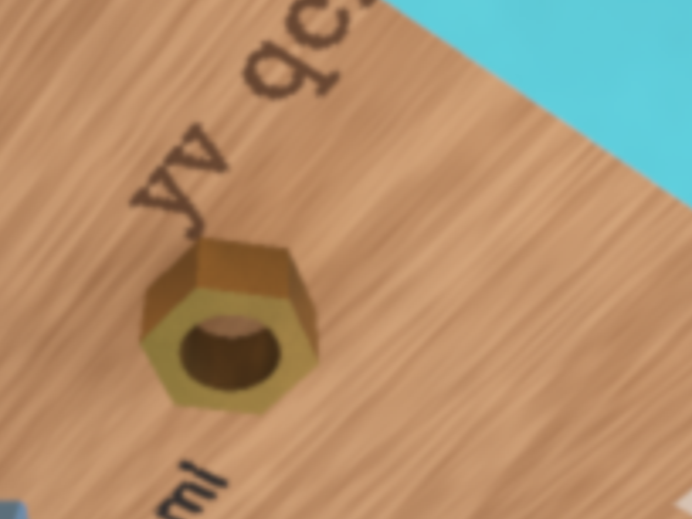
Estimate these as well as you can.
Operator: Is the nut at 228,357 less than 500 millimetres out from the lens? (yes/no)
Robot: Yes.
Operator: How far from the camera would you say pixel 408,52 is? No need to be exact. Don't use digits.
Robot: Two hundred thirteen millimetres.
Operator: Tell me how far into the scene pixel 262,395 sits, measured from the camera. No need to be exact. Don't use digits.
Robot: Two hundred thirty-seven millimetres.
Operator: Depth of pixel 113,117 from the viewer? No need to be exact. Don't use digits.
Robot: Two hundred eighteen millimetres.
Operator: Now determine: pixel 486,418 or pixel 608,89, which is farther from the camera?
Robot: Pixel 486,418.
